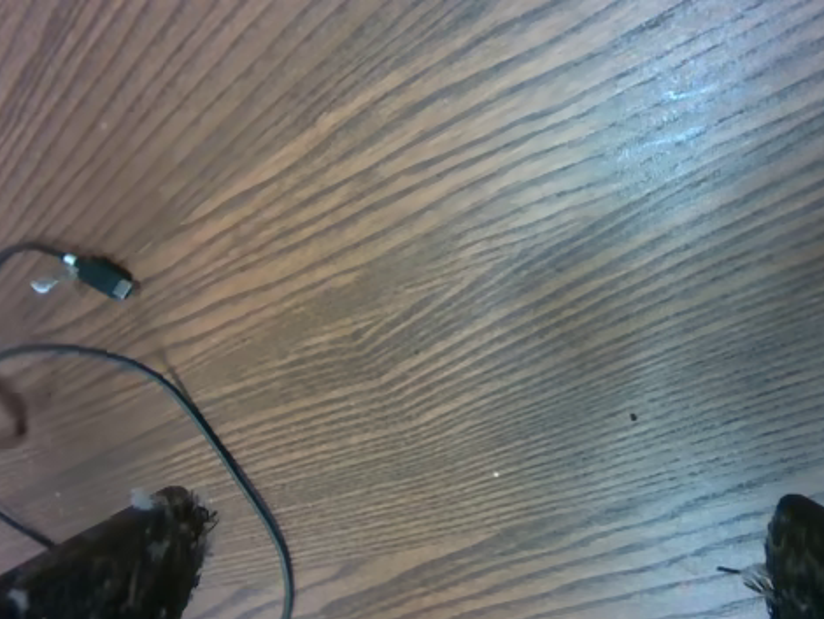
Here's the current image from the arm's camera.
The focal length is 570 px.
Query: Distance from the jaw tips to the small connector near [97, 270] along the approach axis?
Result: 0.17 m in the pointing direction.
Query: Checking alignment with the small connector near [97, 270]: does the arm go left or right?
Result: Looks like left.
